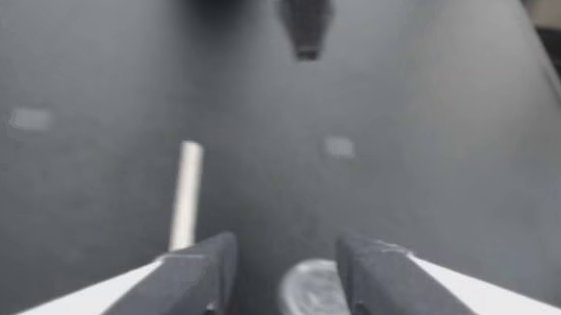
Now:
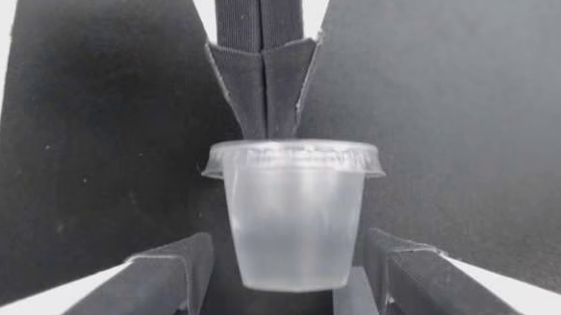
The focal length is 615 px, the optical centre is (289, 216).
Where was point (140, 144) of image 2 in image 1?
[252, 276]
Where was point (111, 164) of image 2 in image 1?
[239, 285]
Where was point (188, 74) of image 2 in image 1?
[272, 244]
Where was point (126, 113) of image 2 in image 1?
[244, 262]
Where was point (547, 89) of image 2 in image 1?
[456, 247]
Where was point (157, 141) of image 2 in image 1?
[260, 274]
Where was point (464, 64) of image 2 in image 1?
[411, 237]
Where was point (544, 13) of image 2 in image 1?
[452, 211]
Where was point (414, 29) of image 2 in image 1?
[383, 221]
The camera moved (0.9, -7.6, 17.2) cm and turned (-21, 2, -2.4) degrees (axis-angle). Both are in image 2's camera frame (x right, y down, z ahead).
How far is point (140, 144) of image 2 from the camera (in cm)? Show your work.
In image 1: (252, 276)
Lens distortion: small
Without the rotation = (252, 276) rotated by (21, -2, 2.4) degrees = (231, 44)
Disparity in y = 44 − 144 = -100 px
Pixels from centre = 44 − 216 = -172 px
Depth = (focal length × move down − pixels from centre × move ahead) / disparity = (615 × (-7.6) − (-172) × 17.2) / (-100) = (-4674 − (-2958.4)) / (-100) = -1715.6 / (-100) = 17.2 cm
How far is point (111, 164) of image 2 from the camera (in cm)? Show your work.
In image 1: (239, 285)
Lens distortion: small
Without the rotation = (239, 285) rotated by (21, -2, 2.4) degrees = (217, 53)
Disparity in y = 53 − 164 = -111 px
Pixels from centre = 53 − 216 = -163 px
Depth = (focal length × move down − pixels from centre × move ahead) / disparity = (615 × (-7.6) − (-163) × 17.2) / (-111) = (-4674 − (-2803.6)) / (-111) = -1870.4 / (-111) = 16.9 cm
